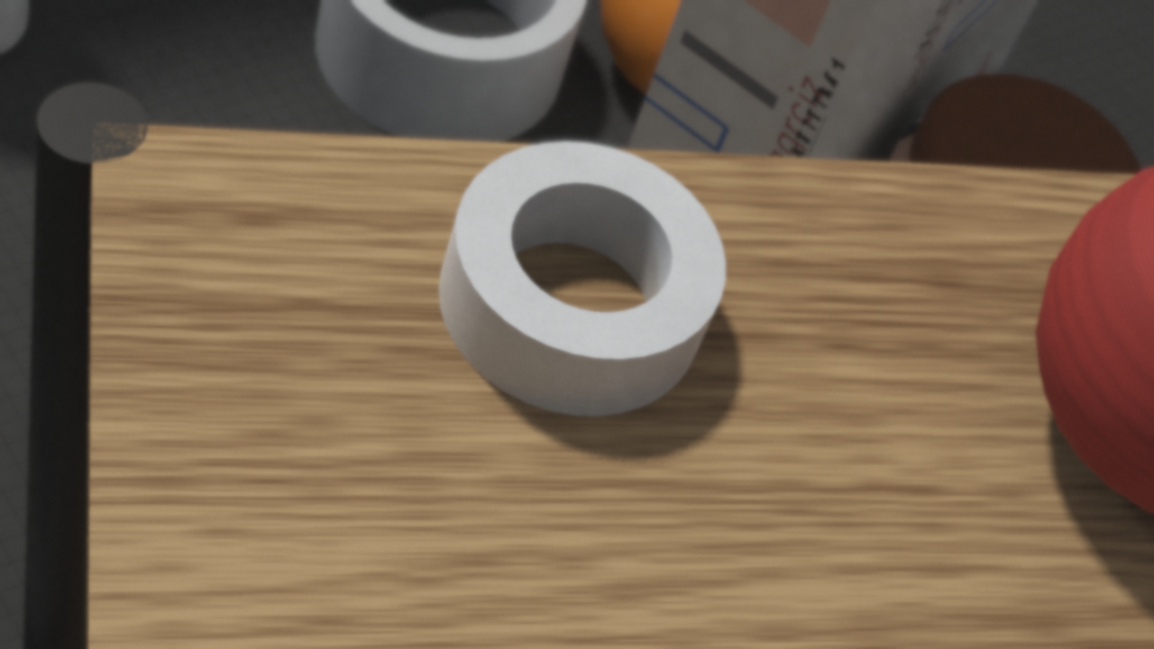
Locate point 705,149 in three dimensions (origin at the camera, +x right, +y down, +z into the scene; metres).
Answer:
(0.038, -0.052, 0.618)

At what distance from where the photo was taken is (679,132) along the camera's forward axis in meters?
0.62

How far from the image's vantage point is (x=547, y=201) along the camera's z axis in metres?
0.41

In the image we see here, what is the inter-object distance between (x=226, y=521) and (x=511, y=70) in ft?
1.34

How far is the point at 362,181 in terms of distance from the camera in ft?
1.38

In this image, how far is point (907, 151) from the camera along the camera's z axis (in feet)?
2.14

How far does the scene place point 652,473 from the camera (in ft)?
1.29

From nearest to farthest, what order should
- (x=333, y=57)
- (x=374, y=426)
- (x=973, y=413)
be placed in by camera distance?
(x=374, y=426) → (x=973, y=413) → (x=333, y=57)

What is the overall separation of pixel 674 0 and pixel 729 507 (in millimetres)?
399

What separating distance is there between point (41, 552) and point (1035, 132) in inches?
12.84

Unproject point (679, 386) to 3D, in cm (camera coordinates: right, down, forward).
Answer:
(2.0, 1.2, 40.7)

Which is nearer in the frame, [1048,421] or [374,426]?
[374,426]

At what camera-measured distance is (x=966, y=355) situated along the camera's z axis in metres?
0.43

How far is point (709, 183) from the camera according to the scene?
1.448 feet

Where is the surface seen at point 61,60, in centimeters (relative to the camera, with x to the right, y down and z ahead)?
(-19.0, -9.7, 76.0)

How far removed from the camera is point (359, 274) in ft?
1.33

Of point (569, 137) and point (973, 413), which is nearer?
point (973, 413)

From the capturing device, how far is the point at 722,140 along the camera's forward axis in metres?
0.61

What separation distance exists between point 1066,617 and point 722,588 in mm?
68

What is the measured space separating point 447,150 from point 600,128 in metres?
0.37

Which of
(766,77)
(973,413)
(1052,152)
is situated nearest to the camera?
(973,413)

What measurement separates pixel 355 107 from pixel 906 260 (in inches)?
14.71

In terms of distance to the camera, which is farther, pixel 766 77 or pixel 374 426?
pixel 766 77
